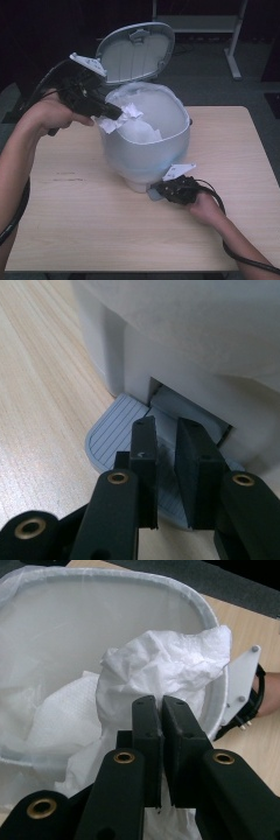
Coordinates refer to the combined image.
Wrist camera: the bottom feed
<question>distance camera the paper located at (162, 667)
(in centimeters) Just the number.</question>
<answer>12.1</answer>
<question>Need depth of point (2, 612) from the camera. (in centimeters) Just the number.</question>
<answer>21.8</answer>
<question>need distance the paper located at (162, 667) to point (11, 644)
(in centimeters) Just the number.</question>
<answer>18.1</answer>
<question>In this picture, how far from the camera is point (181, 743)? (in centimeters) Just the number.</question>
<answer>7.7</answer>
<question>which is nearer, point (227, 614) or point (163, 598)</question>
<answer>point (163, 598)</answer>
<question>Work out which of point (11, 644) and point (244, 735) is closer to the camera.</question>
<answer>point (11, 644)</answer>
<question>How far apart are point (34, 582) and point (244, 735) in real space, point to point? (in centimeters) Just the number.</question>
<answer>37.5</answer>
